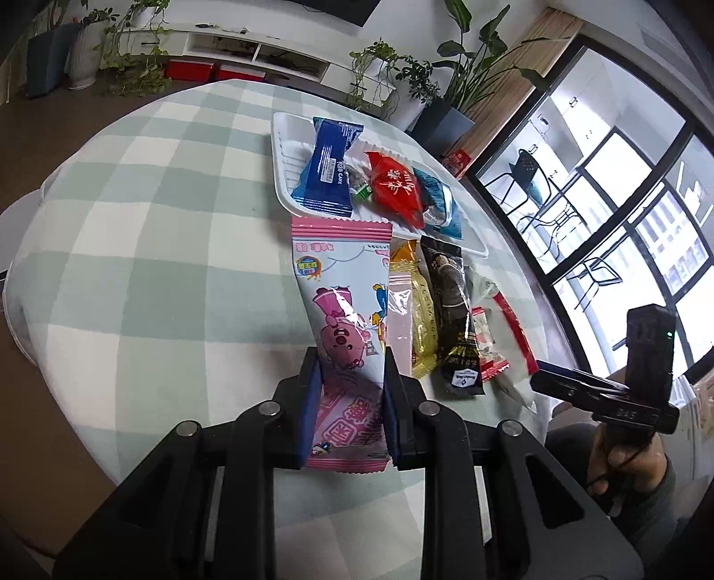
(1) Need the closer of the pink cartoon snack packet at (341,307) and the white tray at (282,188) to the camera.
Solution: In the comparison between the pink cartoon snack packet at (341,307) and the white tray at (282,188), the closer to the camera is the pink cartoon snack packet.
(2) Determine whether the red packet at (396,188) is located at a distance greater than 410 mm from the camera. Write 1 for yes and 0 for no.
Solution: 0
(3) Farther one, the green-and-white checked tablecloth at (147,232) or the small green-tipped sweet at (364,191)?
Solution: Between the green-and-white checked tablecloth at (147,232) and the small green-tipped sweet at (364,191), the greater distance from the camera belongs to the small green-tipped sweet.
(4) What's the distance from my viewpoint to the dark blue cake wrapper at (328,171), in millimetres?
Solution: The range from the camera to the dark blue cake wrapper at (328,171) is 242 mm.
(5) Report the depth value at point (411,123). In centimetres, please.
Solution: In this image, the depth of point (411,123) is roughly 209.1 cm.
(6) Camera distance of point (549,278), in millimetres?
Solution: The depth of point (549,278) is 1881 mm.
